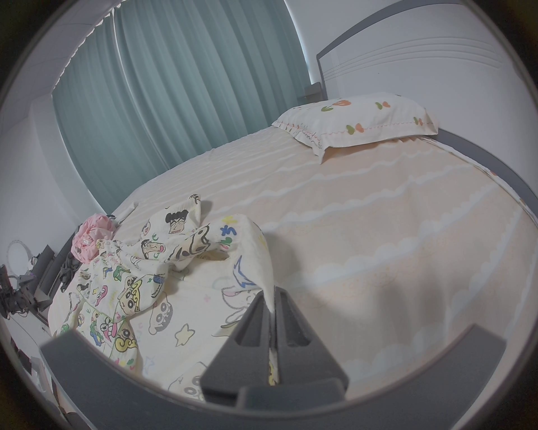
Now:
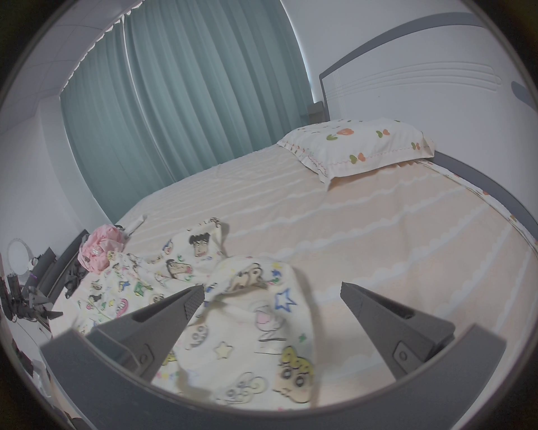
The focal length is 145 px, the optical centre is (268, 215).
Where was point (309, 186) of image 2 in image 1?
[301, 159]
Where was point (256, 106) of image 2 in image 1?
[251, 89]
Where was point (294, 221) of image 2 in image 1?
[282, 194]
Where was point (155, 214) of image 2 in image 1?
[146, 200]
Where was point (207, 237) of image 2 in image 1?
[185, 214]
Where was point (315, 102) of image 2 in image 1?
[313, 83]
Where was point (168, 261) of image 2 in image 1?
[143, 241]
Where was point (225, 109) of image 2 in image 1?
[219, 93]
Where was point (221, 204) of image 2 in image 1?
[208, 183]
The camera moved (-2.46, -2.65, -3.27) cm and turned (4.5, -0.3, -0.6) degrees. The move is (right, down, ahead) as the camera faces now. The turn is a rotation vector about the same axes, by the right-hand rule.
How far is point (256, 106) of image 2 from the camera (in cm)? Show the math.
Match in image 1: (251, 89)
Lens distortion: too large to triangulate
Estimated depth ≈ 114.4 cm
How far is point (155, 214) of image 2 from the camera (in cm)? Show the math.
Match in image 1: (146, 200)
Lens distortion: too large to triangulate
Estimated depth ≈ 60.4 cm
